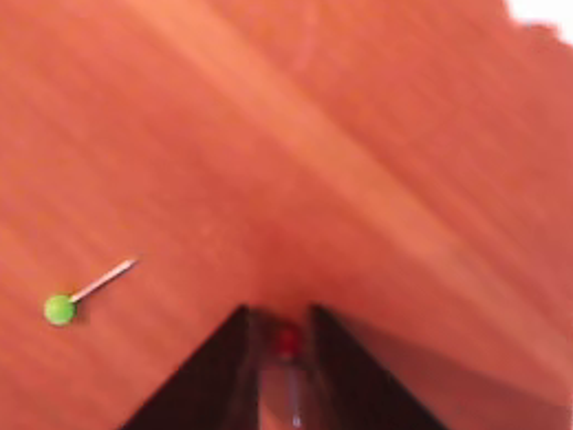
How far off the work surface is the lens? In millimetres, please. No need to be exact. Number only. 119
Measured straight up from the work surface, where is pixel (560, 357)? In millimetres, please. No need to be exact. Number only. 0
